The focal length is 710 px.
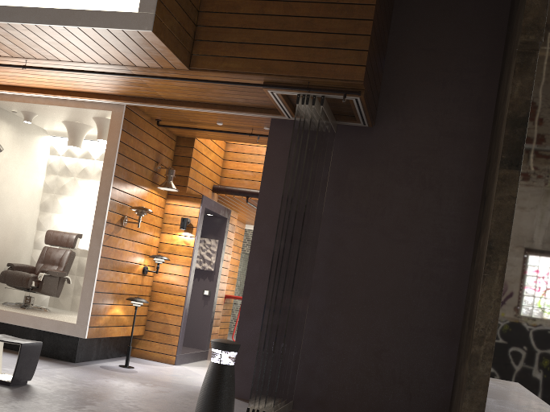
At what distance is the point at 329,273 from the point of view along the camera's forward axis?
7.48 m

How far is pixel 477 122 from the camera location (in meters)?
7.42

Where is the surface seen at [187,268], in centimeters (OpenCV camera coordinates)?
(-117, 83, 947)

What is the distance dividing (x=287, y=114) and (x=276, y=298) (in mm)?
2071

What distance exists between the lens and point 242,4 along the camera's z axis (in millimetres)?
6604

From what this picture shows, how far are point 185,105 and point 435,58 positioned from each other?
264 cm

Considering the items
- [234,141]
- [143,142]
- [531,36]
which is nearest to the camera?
[531,36]

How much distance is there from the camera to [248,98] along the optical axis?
23.9 feet

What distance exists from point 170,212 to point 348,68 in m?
4.11

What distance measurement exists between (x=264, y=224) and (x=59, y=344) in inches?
110

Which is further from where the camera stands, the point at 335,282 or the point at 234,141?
the point at 234,141

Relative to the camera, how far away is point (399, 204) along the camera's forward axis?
24.4ft

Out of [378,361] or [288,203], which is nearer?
[288,203]

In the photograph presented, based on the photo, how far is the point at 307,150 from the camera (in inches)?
257

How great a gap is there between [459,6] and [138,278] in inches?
193

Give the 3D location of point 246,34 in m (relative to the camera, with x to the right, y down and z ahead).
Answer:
(-0.27, -1.54, 6.55)

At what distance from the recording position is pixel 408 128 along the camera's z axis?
24.8 feet

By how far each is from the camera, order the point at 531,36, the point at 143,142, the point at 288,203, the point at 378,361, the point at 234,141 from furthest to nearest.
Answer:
the point at 234,141, the point at 143,142, the point at 378,361, the point at 288,203, the point at 531,36

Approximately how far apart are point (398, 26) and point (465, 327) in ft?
10.7

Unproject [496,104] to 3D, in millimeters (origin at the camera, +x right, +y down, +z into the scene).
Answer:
(2145, -980, 7210)

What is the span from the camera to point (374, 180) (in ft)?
24.7

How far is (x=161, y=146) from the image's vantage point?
9289mm

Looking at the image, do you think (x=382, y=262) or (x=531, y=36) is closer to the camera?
(x=531, y=36)
